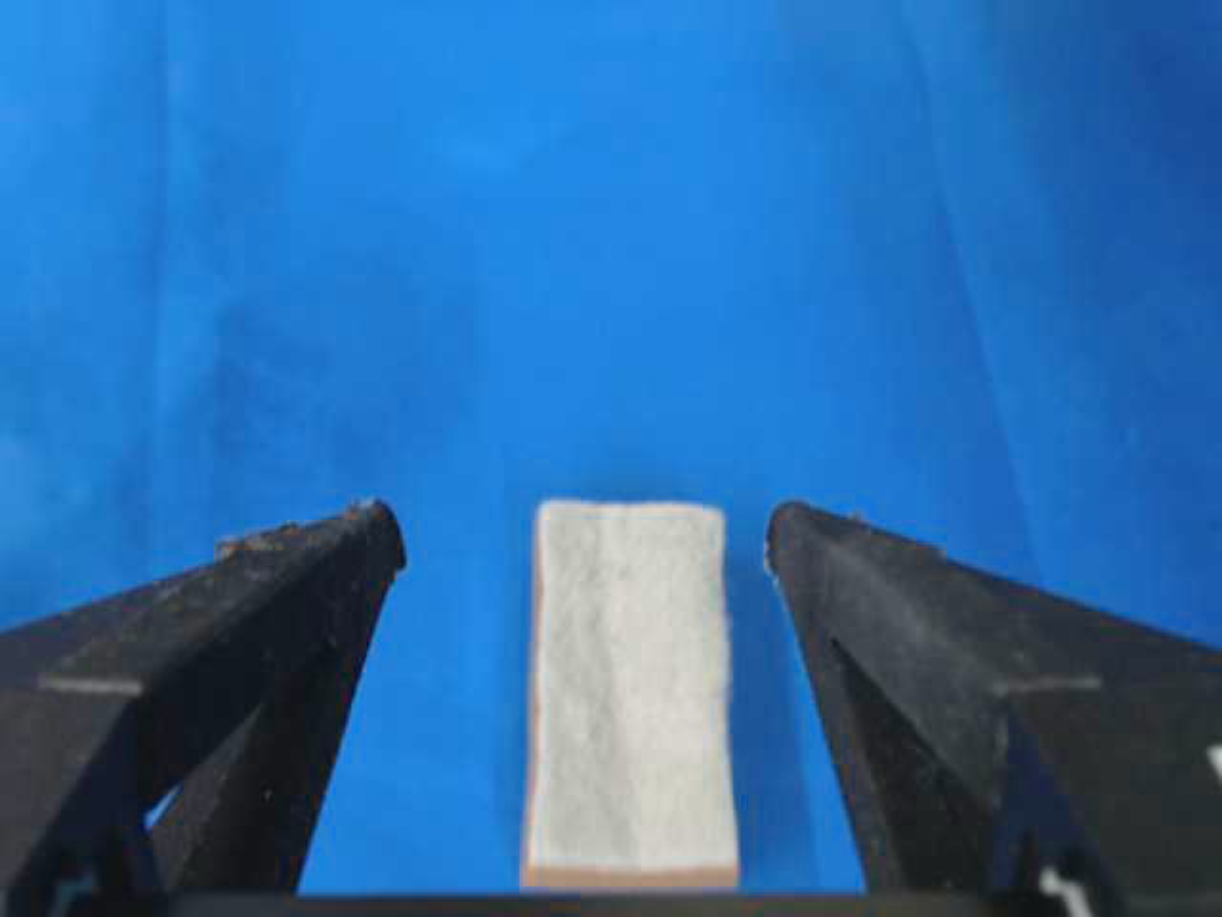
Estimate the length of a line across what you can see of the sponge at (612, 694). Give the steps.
Real size ≈ 5.5 cm
Opposite edges: (527, 694), (730, 694)
Size in the image = 730 - 527 = 203 px
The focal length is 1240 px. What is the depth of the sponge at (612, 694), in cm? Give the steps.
Depth = focal length * real size / size in the image = 1240 * 5.5 / 203 = 33.6 cm
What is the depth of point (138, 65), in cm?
47.0
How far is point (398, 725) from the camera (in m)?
0.360
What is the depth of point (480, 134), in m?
0.461
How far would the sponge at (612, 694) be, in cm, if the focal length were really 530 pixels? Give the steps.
Depth = focal length * real size / size in the image = 530 * 5.5 / 203 = 14.4 cm
